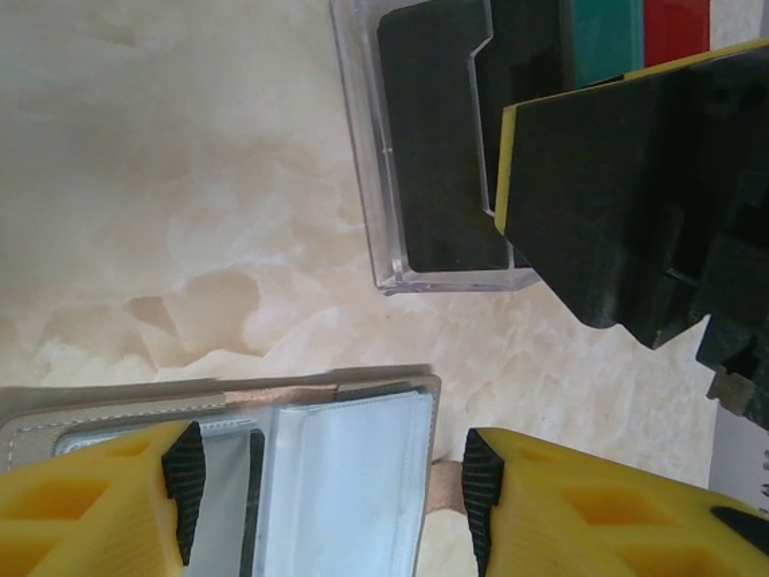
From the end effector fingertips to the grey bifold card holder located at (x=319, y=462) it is 0.085 meters.
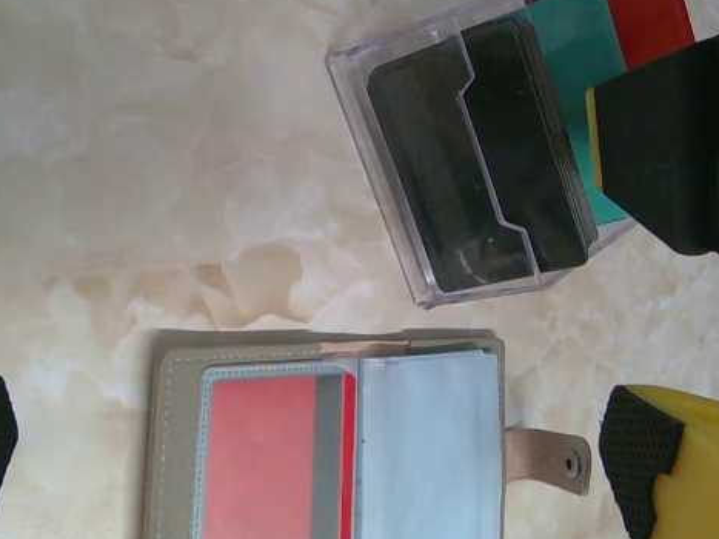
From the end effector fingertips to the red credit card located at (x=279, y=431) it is 0.103 meters.
